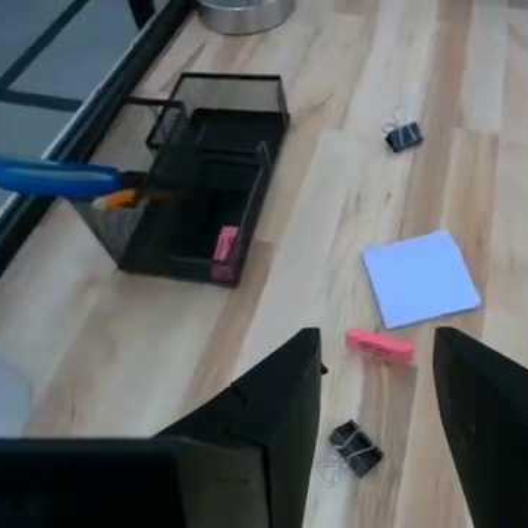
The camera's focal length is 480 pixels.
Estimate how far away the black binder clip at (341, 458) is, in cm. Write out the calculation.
Actual size: about 4.1 cm
Endpoints: (320, 478), (367, 436)
Size in the image = sqrt((367 - 320)^2 + (478 - 436)^2) = 63 px
Depth = focal length * actual size / size in the image = 480 * 4.1 / 63 = 31.2 cm
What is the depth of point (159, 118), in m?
0.382
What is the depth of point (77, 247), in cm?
41.3
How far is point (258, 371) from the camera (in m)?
0.081
